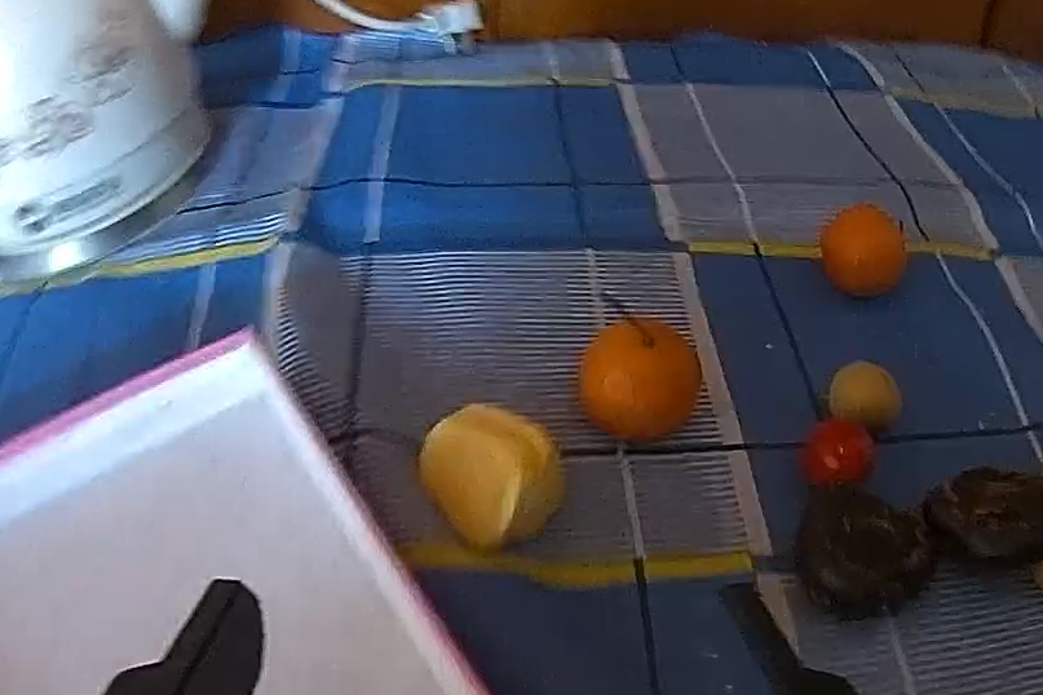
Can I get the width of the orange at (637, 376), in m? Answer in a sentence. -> The real-world width of the orange at (637, 376) is close to 0.041 m.
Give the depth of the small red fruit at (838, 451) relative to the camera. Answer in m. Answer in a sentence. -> The distance from the camera to the small red fruit at (838, 451) comes out to 0.241 m.
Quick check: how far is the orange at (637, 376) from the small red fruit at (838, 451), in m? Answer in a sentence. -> Going straight from the orange at (637, 376) to the small red fruit at (838, 451) covers 0.072 m.
